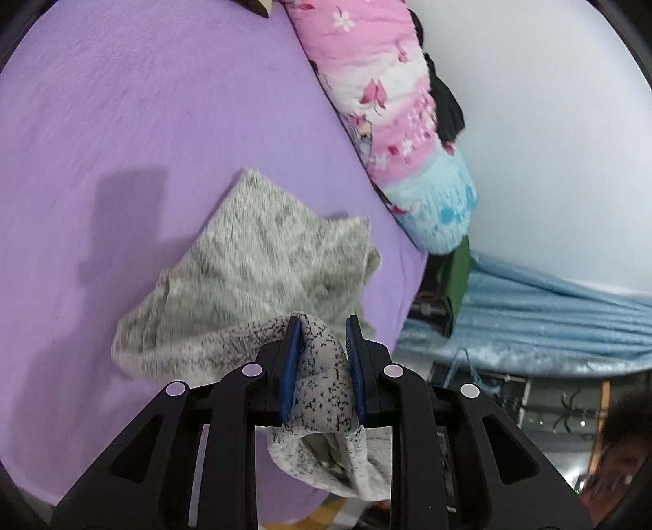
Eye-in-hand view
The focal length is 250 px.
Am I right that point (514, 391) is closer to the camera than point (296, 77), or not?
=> no
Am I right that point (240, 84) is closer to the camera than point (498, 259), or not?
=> yes
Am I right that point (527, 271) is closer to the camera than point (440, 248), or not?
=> no
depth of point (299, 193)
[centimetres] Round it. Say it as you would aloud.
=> forty-six centimetres
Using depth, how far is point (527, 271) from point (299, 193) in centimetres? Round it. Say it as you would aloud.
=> one hundred thirty-eight centimetres
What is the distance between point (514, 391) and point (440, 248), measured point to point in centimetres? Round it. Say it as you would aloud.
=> ninety-eight centimetres
